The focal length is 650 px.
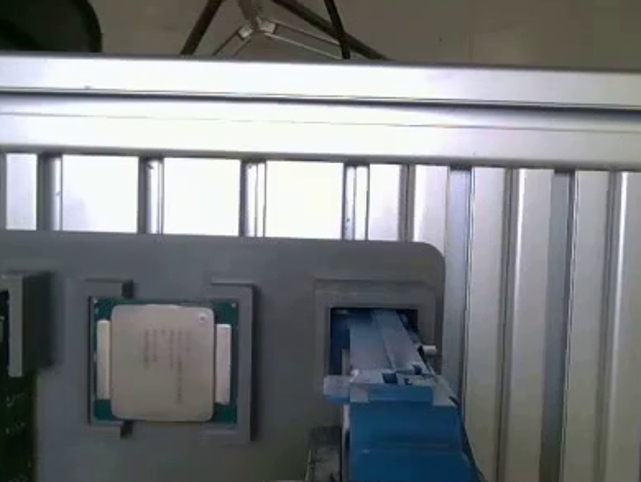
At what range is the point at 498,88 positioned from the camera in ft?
0.826

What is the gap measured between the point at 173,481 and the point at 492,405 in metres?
0.126

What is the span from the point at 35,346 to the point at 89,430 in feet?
0.123

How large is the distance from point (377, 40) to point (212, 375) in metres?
0.899

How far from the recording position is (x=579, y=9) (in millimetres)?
1045

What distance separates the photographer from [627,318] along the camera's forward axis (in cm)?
25.3

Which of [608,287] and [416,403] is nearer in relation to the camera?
[416,403]

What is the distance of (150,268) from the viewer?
9.61 inches

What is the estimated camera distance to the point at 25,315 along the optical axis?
0.229m

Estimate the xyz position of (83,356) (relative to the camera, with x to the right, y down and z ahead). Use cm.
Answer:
(-8.8, 4.3, 24.1)

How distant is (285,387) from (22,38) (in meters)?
0.926

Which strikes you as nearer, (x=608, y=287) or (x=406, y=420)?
(x=406, y=420)

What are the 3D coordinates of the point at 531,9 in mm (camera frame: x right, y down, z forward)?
(340, -373, 1044)

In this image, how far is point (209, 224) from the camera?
0.252 meters

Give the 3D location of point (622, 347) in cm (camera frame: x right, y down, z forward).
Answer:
(11.9, 4.2, 25.3)

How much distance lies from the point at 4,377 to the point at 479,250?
180mm

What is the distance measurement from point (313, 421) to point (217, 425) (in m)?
0.035

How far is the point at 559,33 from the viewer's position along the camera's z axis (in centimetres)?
104.4

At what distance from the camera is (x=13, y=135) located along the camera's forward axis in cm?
25.1

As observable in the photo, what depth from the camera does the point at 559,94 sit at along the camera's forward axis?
25.2 cm
